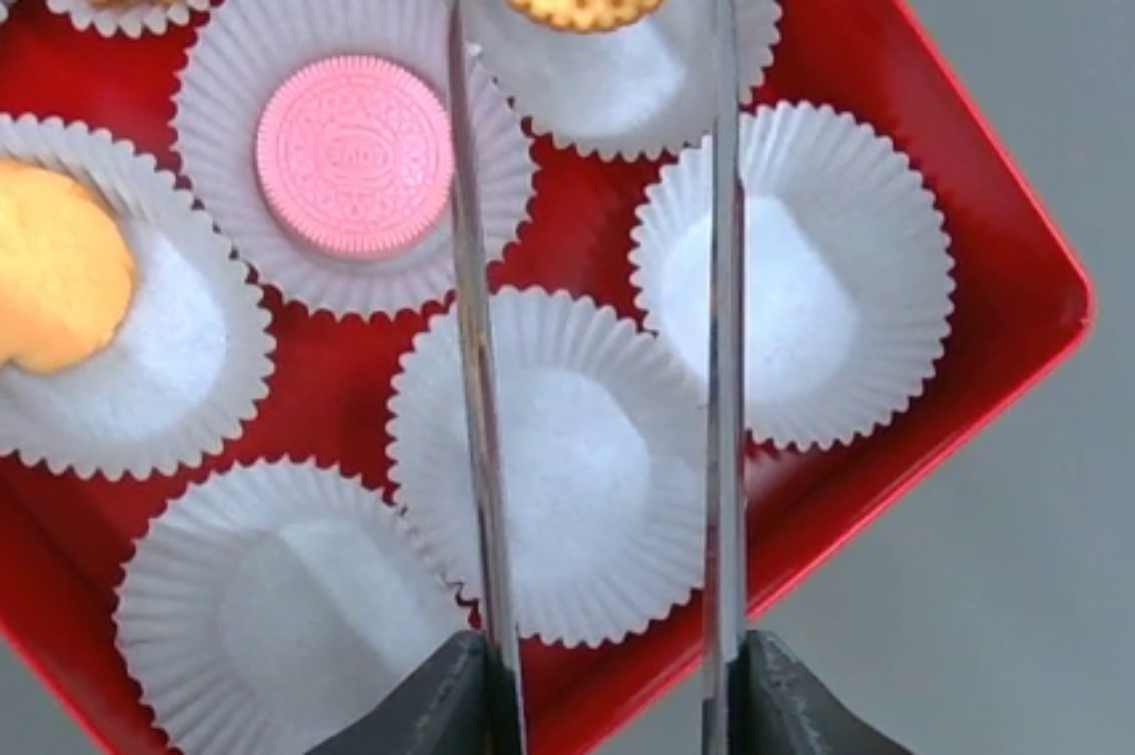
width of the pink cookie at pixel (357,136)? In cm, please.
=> ~4.3 cm
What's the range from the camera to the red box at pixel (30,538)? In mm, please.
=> ~208 mm
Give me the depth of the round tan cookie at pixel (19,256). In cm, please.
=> ~20.9 cm
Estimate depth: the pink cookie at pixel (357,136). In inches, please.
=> ~9.1 in
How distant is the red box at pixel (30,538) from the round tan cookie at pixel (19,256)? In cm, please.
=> ~5.7 cm
